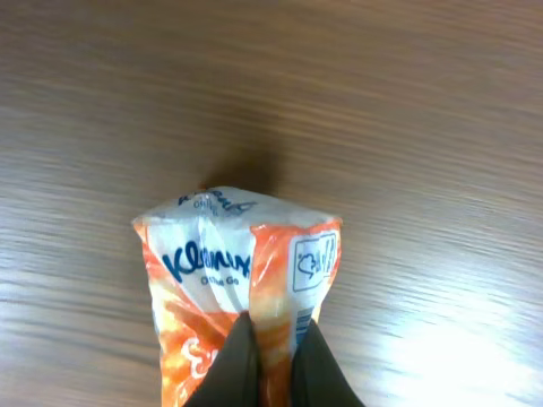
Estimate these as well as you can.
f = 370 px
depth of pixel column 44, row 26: 10 cm.
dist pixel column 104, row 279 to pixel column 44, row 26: 8 cm.
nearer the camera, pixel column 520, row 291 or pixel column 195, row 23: Pixel column 195, row 23.
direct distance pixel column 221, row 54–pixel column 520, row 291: 13 cm.
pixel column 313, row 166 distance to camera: 12 cm.
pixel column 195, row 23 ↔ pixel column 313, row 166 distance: 5 cm.
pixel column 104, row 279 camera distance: 13 cm.
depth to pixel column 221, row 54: 11 cm.
